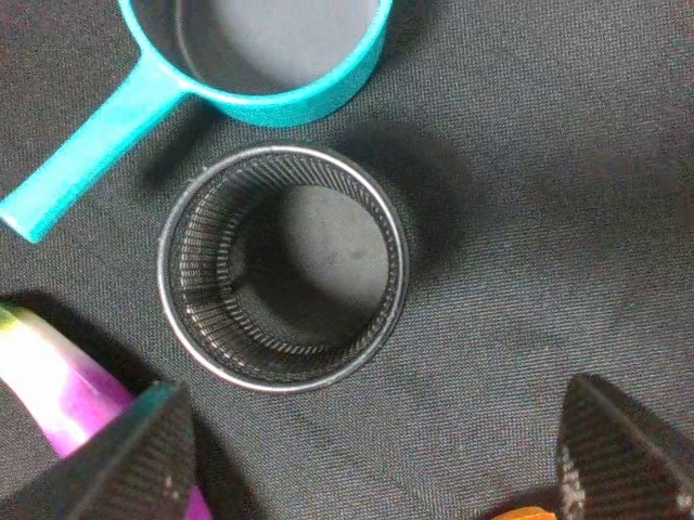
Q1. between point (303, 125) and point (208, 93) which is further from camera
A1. point (303, 125)

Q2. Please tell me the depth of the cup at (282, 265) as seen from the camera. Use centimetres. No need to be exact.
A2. 32 cm

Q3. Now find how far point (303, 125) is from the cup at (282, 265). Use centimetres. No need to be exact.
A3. 7 cm

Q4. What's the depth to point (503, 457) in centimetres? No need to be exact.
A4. 31 cm

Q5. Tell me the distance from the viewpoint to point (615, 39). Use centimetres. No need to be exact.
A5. 31 cm

